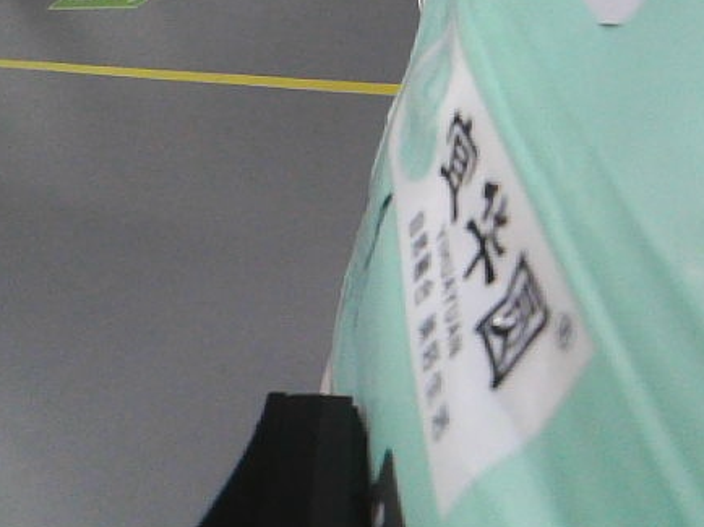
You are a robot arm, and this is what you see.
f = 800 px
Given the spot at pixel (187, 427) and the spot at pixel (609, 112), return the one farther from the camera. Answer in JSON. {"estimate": "spot at pixel (187, 427)"}
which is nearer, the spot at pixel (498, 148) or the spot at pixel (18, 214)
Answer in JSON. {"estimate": "spot at pixel (498, 148)"}
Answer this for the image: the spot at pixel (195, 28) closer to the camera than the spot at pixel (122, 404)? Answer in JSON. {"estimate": false}
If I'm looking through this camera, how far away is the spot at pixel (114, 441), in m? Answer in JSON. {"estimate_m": 1.6}
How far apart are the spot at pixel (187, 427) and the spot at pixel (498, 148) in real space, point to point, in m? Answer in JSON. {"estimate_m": 1.5}
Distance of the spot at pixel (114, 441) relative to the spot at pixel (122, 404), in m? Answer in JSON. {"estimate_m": 0.1}
